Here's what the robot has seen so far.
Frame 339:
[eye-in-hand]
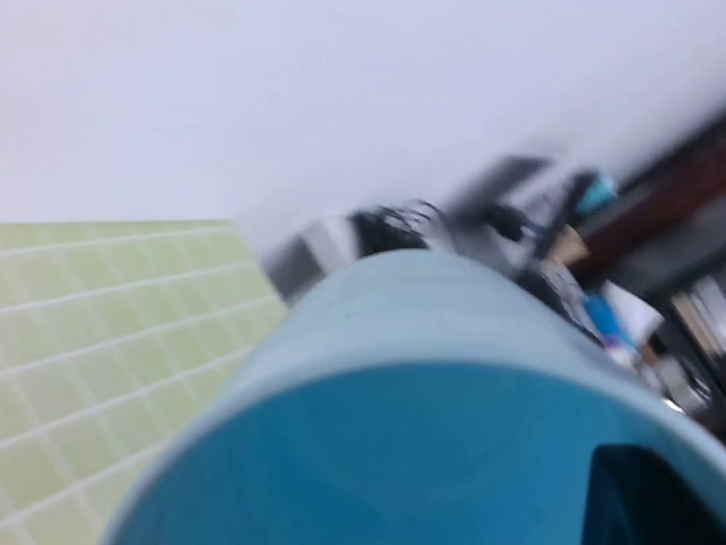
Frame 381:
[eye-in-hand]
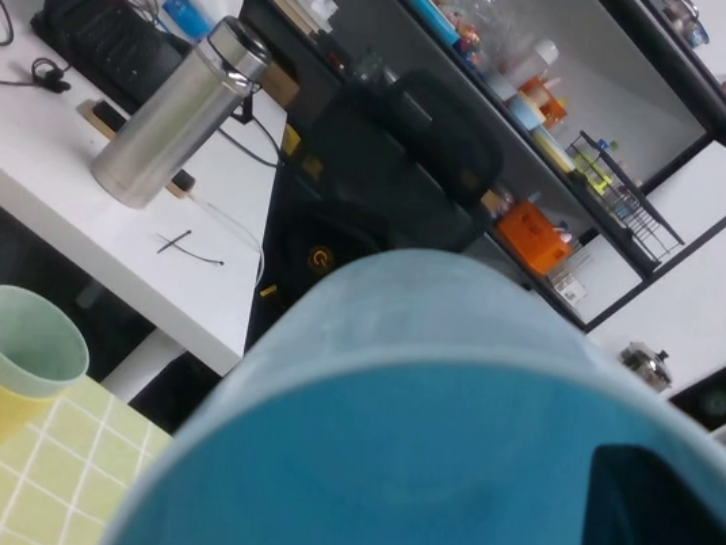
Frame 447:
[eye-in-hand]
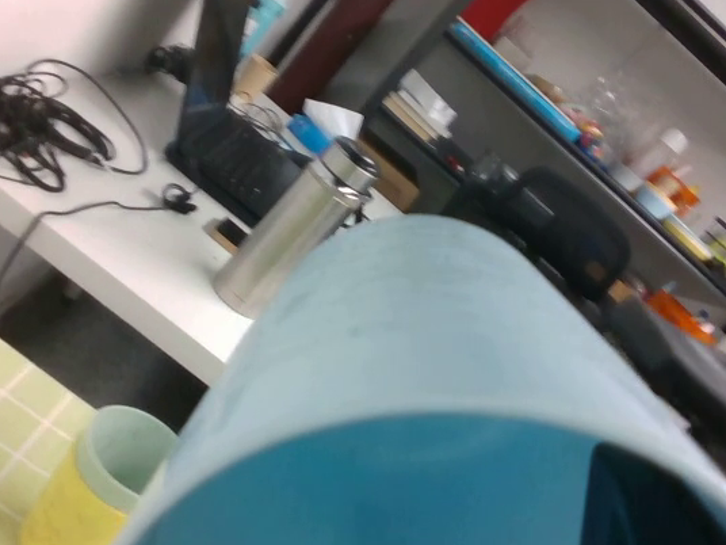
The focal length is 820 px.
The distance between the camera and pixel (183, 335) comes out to 988 mm.
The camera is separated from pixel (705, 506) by 92 mm.
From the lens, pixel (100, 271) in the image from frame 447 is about 979 mm away.
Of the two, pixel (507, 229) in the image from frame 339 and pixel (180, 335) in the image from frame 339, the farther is pixel (507, 229) in the image from frame 339.
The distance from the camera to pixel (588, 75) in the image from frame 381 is 2603 mm.
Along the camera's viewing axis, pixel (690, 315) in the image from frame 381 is 2817 mm out.
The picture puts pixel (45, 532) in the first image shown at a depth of 475 mm.
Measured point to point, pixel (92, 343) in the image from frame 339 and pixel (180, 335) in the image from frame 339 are 107 mm apart.
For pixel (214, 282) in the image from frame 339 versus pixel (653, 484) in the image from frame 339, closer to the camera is pixel (653, 484) in the image from frame 339.
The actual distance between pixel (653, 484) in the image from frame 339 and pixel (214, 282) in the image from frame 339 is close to 741 mm.
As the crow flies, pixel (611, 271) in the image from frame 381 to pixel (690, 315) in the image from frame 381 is 316 mm.
